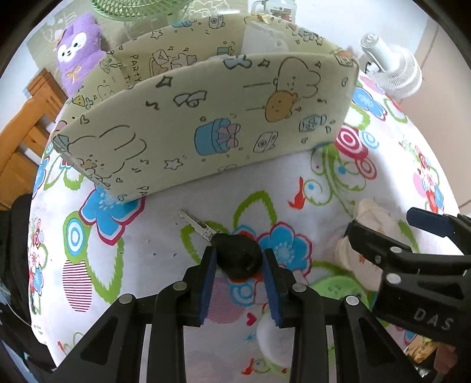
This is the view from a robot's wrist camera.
- Work out how far the key located at (x=235, y=259) is from the camera's viewpoint.
- 12.0 centimeters
- From the key located at (x=235, y=259), how far is the cream fabric storage box located at (x=183, y=126)?
- 9.0 centimeters
- Next: the spot at (x=139, y=181) or the cream fabric storage box located at (x=183, y=126), which is closer to the camera?
- the cream fabric storage box located at (x=183, y=126)
- depth from camera for the spot at (x=325, y=68)
- 6.9 centimeters
- Length of the straight line joining the spot at (x=139, y=181) and the spot at (x=288, y=353)?
- 15.3 centimeters
